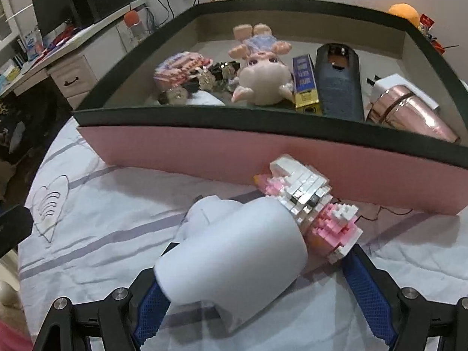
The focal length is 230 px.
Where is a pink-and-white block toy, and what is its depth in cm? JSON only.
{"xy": [326, 224], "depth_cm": 9.4}
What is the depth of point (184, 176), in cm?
14.9
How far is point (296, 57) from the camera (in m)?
0.17
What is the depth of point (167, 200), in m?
0.14
